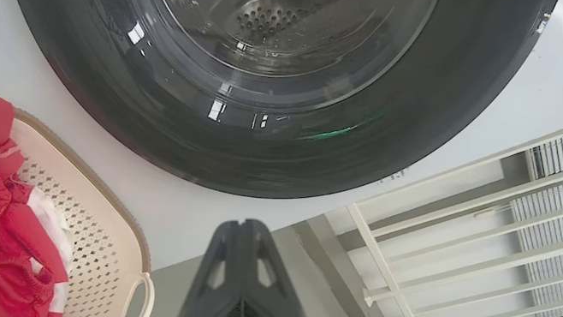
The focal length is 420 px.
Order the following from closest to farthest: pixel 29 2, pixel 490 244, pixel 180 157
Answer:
pixel 29 2, pixel 180 157, pixel 490 244

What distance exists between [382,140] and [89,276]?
43.8cm

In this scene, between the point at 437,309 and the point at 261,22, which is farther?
the point at 437,309

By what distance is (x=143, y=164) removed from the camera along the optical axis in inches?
20.74

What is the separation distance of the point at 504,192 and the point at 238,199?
1.522 meters

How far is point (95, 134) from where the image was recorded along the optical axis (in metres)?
0.502

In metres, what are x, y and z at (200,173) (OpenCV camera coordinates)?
(-0.093, 0.019, 0.484)

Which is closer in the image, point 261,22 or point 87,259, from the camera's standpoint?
point 261,22

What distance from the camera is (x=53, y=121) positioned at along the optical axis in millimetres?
492

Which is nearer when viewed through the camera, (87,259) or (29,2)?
(29,2)

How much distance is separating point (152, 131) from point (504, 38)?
1.163 feet

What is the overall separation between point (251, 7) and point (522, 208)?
1.705 metres

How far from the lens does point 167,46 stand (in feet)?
1.501

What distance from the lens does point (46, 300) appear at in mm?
463

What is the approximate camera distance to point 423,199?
183.3 centimetres

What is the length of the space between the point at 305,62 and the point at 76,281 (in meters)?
0.440

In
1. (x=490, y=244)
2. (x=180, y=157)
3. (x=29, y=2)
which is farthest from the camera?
(x=490, y=244)

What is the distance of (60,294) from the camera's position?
0.486m

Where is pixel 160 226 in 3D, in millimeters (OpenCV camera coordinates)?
(-173, 100, 586)

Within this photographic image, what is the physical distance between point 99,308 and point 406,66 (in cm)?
47.2

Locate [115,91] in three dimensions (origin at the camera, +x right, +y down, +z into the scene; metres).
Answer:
(-0.175, -0.071, 0.434)

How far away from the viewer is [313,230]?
5.495ft

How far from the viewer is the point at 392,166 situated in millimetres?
463
